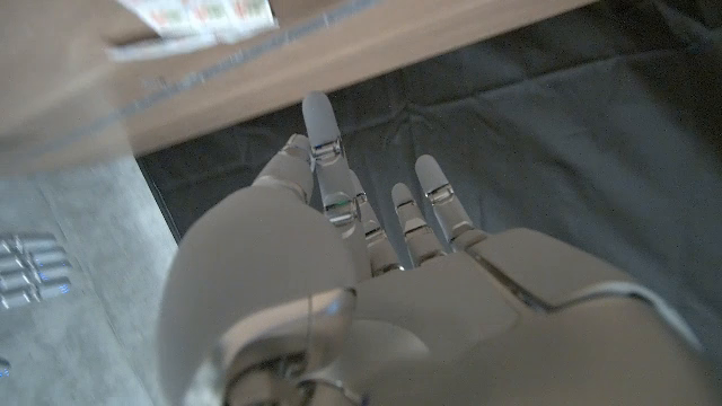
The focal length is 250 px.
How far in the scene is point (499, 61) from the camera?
41.8 centimetres

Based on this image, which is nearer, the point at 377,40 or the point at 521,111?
the point at 377,40

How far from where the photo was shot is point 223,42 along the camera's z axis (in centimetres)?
22.0

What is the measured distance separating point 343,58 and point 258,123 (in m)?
0.327

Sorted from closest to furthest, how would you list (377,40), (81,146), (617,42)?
(377,40), (617,42), (81,146)

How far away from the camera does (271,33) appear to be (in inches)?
9.00

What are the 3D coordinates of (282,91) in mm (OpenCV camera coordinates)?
(-128, -190, 440)

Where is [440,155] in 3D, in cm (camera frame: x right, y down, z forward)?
(16.4, -9.7, 48.6)

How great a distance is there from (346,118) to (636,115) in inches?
18.50

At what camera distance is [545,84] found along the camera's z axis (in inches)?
15.99

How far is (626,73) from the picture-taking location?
37.4 cm

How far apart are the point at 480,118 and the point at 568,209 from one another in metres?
0.213

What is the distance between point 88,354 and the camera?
63.7 cm

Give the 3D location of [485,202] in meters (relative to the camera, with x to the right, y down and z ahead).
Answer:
(0.250, -0.013, 0.484)

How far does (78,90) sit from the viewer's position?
237 millimetres

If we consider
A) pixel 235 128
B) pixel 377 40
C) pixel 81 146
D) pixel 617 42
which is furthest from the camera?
pixel 235 128

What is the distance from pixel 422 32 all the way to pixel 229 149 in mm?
521

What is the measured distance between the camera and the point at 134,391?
0.712m

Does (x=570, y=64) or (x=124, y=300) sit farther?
(x=124, y=300)

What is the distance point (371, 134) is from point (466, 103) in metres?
0.182

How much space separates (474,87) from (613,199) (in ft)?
0.942

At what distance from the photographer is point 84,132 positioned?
36.4cm

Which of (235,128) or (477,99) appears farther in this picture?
(235,128)
